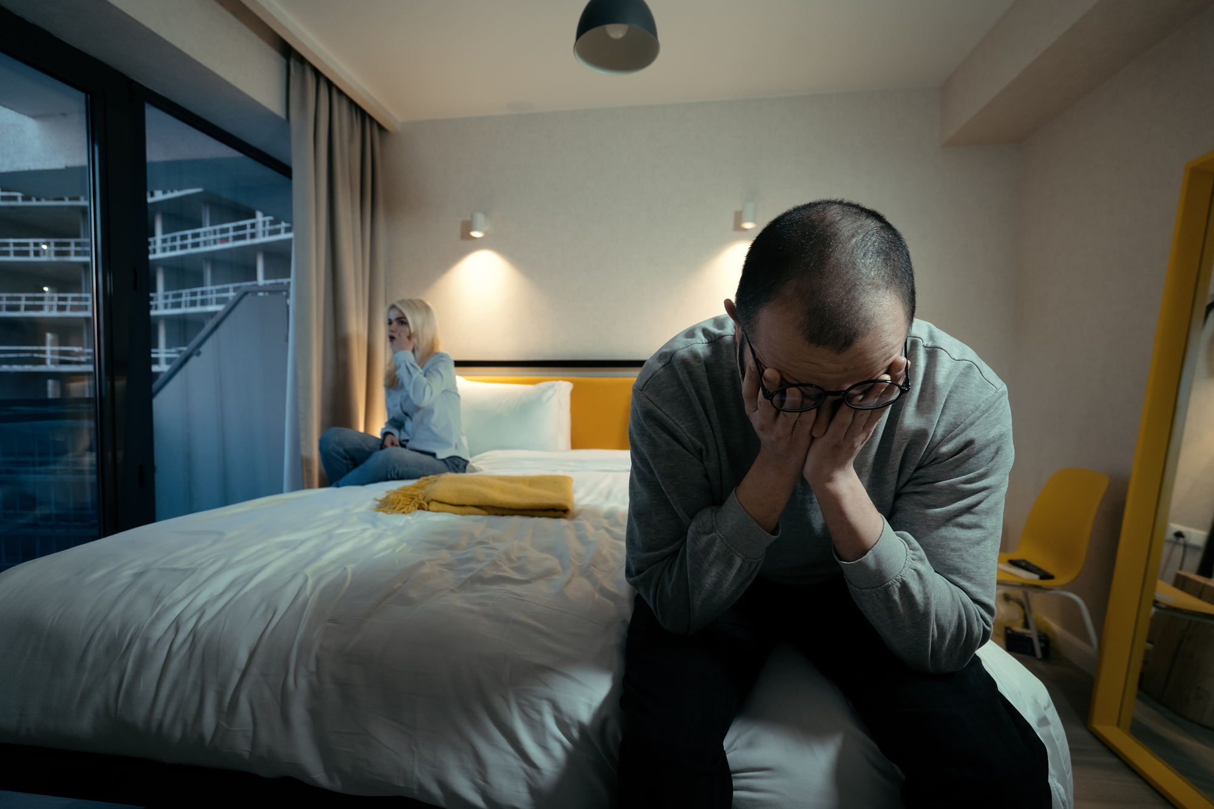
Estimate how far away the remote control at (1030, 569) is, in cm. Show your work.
Opposite edges: (1008, 559), (1054, 578)
Physical size across the line of sight ≈ 18.0 cm
Apparent size = sqrt((1054 - 1008)^2 + (578 - 559)^2) = 50 px
Focal length ≈ 560 px
Distance = focal length * physical size / apparent size = 560 * 18.0 / 50 = 201.6 cm
